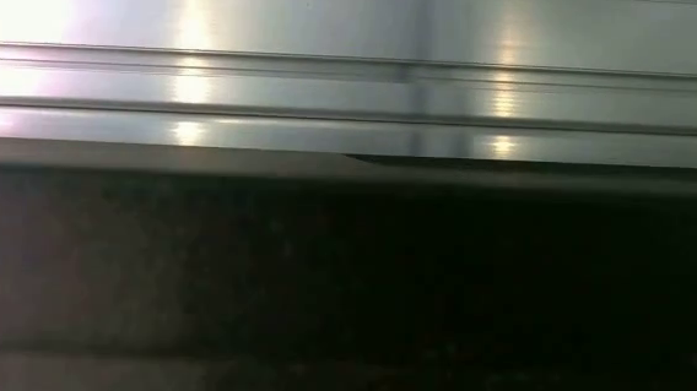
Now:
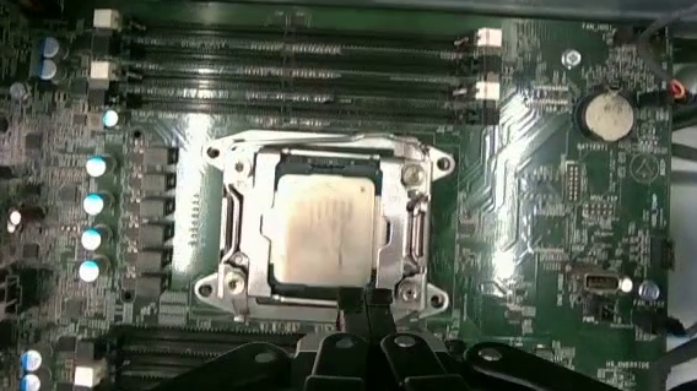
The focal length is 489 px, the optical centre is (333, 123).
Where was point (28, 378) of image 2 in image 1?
out of view
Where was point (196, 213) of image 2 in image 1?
out of view
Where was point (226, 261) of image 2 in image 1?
out of view
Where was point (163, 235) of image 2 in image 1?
out of view
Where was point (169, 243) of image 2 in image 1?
out of view
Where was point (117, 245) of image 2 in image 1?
out of view
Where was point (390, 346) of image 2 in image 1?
on the gripper
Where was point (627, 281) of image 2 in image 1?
out of view
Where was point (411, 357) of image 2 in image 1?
on the gripper
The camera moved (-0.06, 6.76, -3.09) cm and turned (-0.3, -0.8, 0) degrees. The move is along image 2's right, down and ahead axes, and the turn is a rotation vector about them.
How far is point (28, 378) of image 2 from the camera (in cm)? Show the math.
In image 1: out of view, so can't triangulate
Depth: about 18.6 cm
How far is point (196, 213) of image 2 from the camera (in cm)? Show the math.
In image 1: out of view, so can't triangulate
Depth: about 19.7 cm
